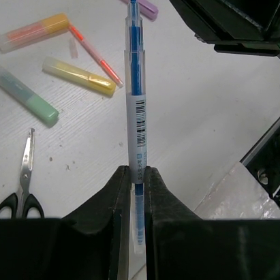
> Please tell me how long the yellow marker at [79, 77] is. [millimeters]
119 millimeters
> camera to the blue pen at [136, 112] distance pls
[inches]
5.0 inches
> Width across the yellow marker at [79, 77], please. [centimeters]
2.6 centimeters
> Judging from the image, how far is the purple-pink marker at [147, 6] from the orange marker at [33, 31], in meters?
0.215 meters
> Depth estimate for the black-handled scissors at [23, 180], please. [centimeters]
36.8 centimeters
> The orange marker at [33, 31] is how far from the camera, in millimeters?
419 millimeters
